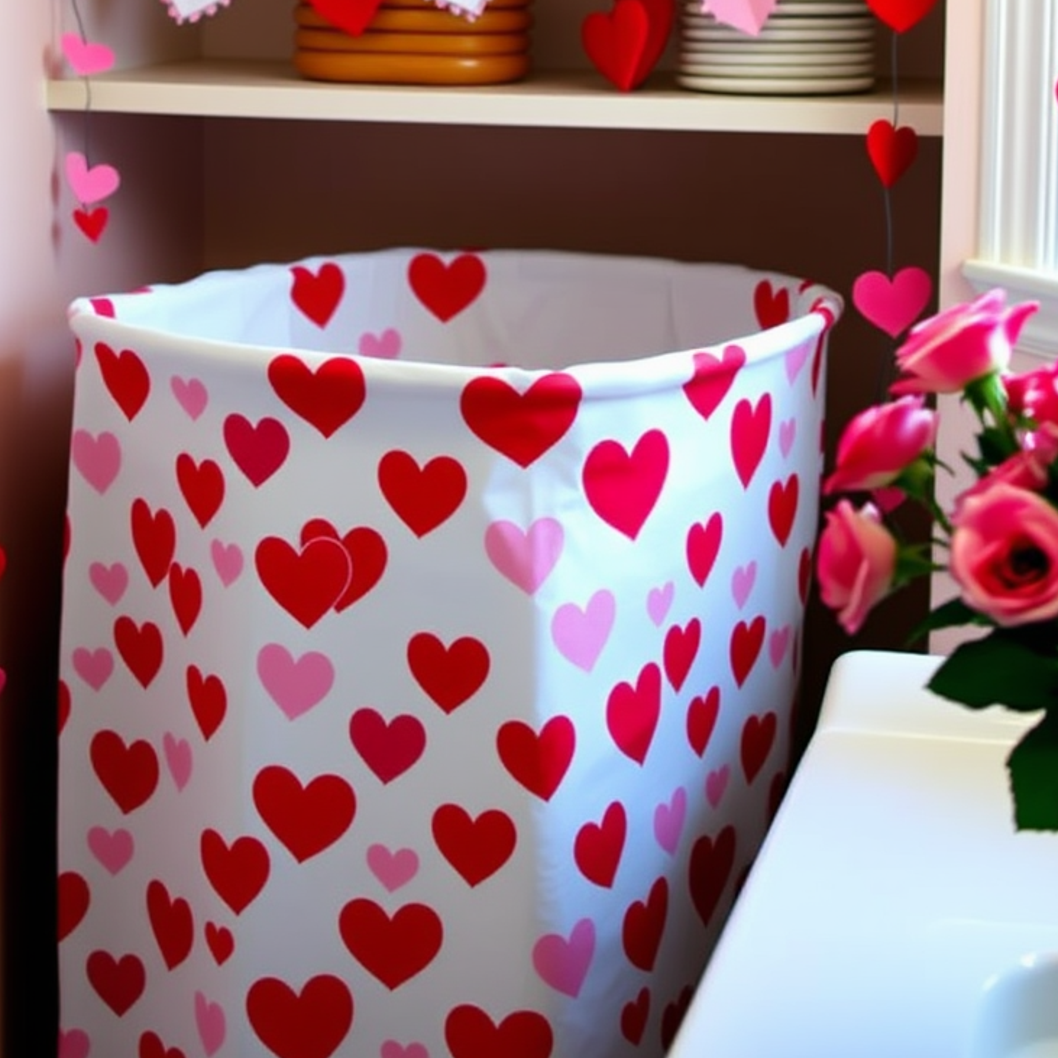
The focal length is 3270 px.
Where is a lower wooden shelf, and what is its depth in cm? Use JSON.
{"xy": [491, 104], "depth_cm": 251.5}
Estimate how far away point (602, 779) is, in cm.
224.0
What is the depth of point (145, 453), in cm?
232.2
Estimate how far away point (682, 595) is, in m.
2.283
